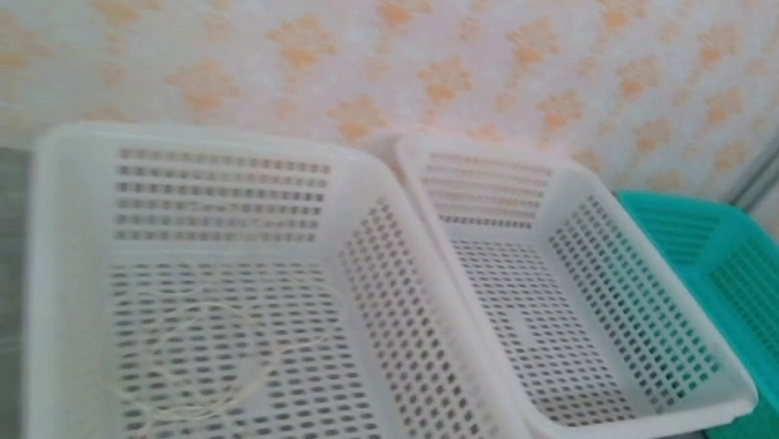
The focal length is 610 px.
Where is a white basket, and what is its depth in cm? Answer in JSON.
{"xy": [210, 267], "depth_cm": 50.3}
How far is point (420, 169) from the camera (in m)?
0.620
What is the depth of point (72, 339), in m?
0.338
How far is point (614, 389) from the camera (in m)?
0.606
